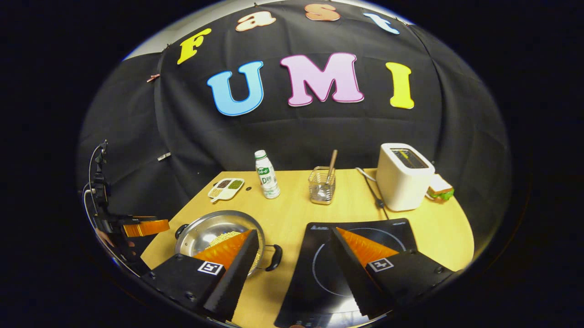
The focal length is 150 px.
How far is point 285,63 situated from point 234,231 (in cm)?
81.5

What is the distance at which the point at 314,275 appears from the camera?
0.706 ft

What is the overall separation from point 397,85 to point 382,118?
0.24 m

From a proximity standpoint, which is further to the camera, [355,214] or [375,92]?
[375,92]

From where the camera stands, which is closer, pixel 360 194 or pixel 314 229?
pixel 314 229

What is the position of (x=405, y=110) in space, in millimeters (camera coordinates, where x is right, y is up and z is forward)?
(607, 355, 549)

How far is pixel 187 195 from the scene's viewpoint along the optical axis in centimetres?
91.6

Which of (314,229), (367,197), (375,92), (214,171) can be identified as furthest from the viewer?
(214,171)

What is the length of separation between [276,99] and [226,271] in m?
0.75

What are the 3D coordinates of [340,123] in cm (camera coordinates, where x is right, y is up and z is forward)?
(24.0, 25.1, 67.3)

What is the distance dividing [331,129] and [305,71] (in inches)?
14.14

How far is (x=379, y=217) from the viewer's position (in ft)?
1.20

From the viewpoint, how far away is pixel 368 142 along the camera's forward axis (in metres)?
0.70

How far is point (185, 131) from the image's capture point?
2.343 ft

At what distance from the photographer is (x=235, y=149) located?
2.710 ft

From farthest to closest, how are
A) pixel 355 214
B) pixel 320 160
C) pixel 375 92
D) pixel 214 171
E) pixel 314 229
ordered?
pixel 214 171 > pixel 320 160 > pixel 375 92 > pixel 355 214 > pixel 314 229

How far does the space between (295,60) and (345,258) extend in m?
0.79

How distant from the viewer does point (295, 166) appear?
849 millimetres

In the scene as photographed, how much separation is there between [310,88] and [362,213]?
641 mm

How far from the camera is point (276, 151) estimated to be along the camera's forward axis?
81.3cm

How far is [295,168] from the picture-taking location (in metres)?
0.86

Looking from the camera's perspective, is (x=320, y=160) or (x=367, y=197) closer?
(x=367, y=197)

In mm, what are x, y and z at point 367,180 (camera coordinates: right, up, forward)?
(318, -58, 561)
